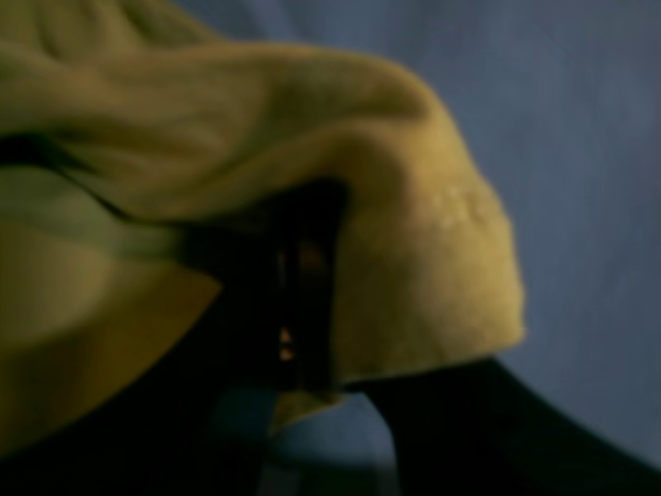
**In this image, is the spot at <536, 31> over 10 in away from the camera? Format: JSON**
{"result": false}

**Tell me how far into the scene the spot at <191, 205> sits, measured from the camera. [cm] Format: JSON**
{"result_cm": 11.1}

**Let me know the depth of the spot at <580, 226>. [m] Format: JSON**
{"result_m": 0.117}

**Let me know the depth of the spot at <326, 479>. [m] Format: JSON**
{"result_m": 0.114}

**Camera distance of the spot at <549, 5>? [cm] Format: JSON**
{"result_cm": 12.2}

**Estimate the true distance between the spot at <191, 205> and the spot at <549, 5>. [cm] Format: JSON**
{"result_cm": 11.2}

